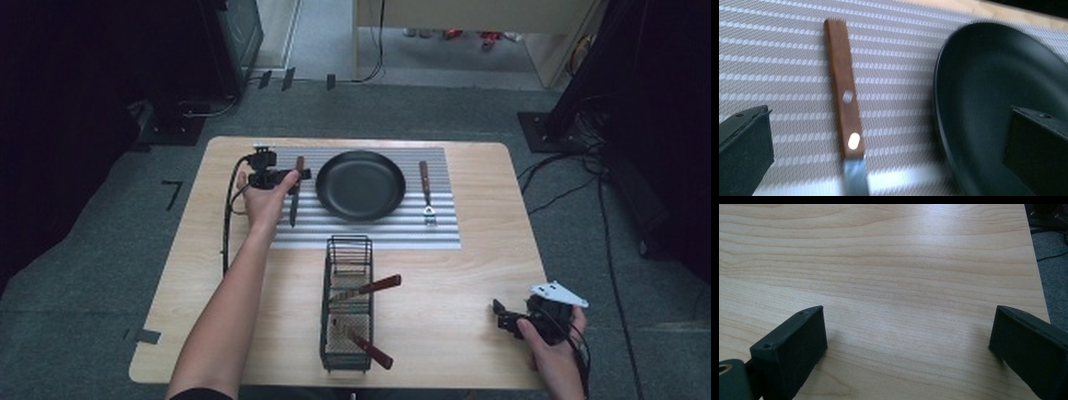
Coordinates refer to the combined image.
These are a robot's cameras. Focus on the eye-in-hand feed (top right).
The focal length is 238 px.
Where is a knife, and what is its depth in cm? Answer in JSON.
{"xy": [848, 134], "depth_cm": 14.2}
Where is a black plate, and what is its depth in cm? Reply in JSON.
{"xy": [984, 95], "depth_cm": 20.0}
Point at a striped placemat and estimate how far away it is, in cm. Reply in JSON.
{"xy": [769, 72], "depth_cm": 14.8}
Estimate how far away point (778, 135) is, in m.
0.134
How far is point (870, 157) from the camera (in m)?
0.148
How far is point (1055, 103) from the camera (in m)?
0.229
